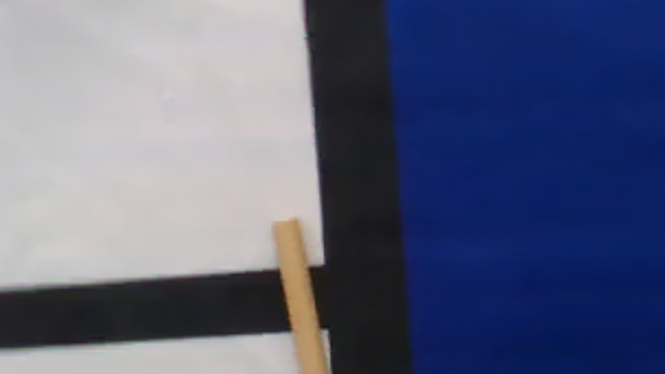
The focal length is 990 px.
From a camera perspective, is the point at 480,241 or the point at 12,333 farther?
the point at 12,333

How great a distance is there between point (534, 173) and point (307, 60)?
8.3cm

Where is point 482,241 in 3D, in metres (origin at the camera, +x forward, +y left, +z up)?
(0.317, -0.049, -0.018)

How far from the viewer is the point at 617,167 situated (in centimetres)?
31.1

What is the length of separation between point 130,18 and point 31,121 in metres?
0.047

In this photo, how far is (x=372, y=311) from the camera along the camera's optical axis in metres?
0.322

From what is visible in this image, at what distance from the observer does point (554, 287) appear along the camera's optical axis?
1.029ft

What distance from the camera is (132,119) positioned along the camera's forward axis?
1.095 feet

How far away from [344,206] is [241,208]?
34 millimetres

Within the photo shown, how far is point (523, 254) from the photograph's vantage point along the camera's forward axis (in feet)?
1.034

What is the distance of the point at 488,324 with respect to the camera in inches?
12.47

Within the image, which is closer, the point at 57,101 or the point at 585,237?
the point at 585,237

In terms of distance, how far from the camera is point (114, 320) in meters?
0.334

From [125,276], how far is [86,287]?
0.045 feet

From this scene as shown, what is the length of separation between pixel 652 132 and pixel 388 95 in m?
0.086

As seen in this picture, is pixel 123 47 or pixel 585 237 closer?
pixel 585 237

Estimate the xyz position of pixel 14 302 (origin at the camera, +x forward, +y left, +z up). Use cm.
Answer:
(33.9, 10.5, -3.9)

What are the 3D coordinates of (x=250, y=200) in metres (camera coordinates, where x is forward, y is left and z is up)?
(0.328, 0.027, -0.004)

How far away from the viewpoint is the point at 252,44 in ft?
1.078

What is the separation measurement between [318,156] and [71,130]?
0.082 meters

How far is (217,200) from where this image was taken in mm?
330
